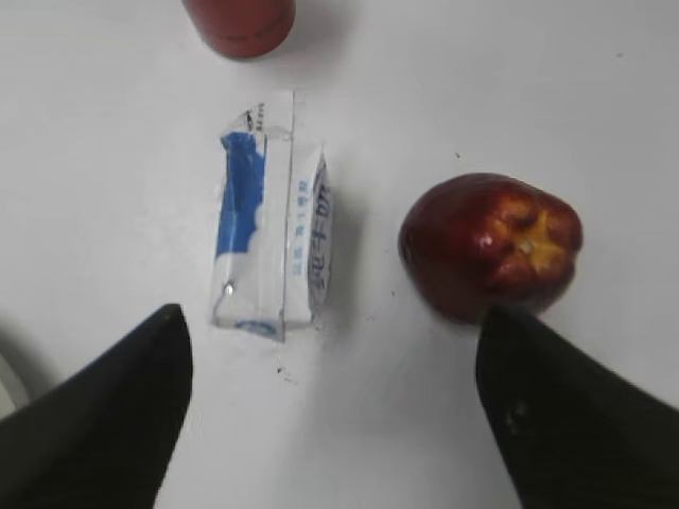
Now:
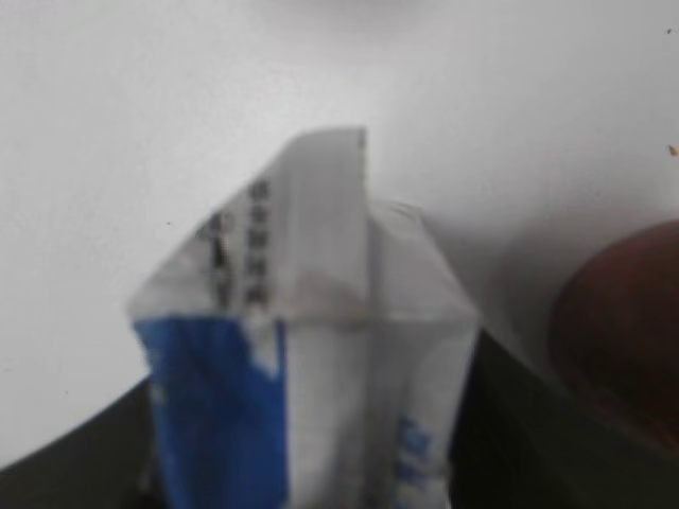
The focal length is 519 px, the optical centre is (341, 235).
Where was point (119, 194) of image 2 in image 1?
[196, 167]
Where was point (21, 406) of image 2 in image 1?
[120, 293]
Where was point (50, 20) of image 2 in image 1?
[169, 78]
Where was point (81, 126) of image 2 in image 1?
[179, 131]
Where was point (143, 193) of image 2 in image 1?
[209, 166]
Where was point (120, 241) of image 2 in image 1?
[193, 192]
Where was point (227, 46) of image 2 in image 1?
[260, 94]
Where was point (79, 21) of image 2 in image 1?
[184, 79]
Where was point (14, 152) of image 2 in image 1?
[139, 143]
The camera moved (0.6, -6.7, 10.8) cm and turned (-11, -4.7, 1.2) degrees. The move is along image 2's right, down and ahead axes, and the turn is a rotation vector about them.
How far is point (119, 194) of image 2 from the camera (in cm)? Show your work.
Same point in image 1: (196, 167)
Lens distortion: small
With the camera's turn undone = (196, 167) rotated by (11, 4.7, -1.2) degrees = (233, 67)
Shift in y = 67 - 194 = -127 px
Pixels from centre = 67 - 235 = -168 px
Depth = (focal length * move down - pixels from centre * move ahead) / shift = (519 * (-6.7) - (-168) * 10.8) / (-127) = (-3477.3 - (-1814.4)) / (-127) = -1662.9 / (-127) = 13.1 cm
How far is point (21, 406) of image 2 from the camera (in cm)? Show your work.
Same point in image 1: (120, 293)
Lens distortion: small
With the camera's turn undone = (120, 293) rotated by (11, 4.7, -1.2) degrees = (170, 197)
Shift in y = 197 - 406 = -209 px
Pixels from centre = 197 - 235 = -38 px
Depth = (focal length * move down - pixels from centre * move ahead) / shift = (519 * (-6.7) - (-38) * 10.8) / (-209) = (-3477.3 - (-410.4)) / (-209) = -3066.9 / (-209) = 14.7 cm
